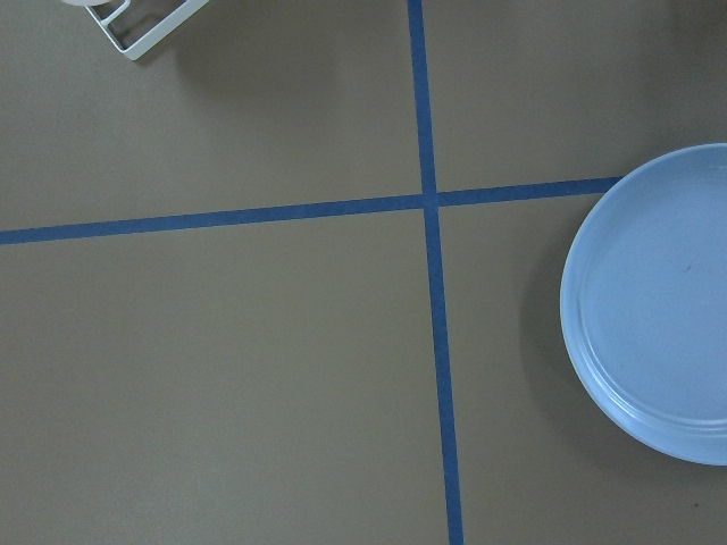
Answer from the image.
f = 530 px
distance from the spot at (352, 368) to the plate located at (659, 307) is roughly 211 millimeters
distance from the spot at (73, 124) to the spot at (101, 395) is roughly 200 millimeters
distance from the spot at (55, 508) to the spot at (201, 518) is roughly 113 millimeters
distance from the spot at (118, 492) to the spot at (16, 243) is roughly 198 millimeters
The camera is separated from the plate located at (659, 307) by 353 millimeters.
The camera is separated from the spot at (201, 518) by 380 millimeters.
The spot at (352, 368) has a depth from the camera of 370 millimeters.
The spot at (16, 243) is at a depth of 390 millimeters.
